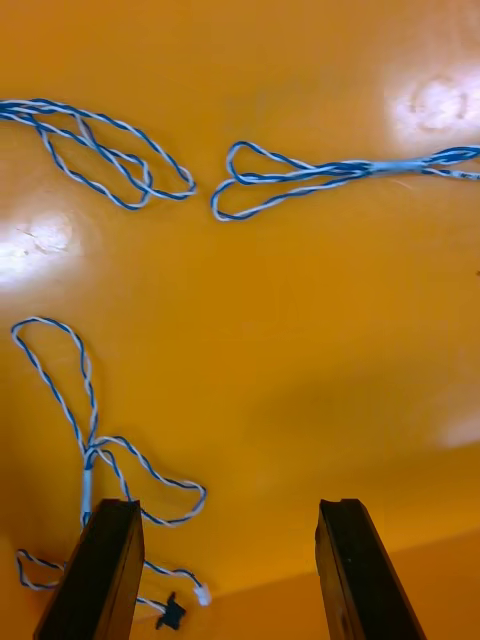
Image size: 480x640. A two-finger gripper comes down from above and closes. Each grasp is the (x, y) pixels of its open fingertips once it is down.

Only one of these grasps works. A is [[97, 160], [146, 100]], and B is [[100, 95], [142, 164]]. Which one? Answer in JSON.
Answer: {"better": "A", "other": "slips"}

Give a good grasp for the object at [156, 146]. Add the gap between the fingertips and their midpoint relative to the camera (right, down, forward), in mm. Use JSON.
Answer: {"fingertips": [[111, 164], [141, 96]], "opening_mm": 26, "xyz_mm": [-38, -68, 141]}

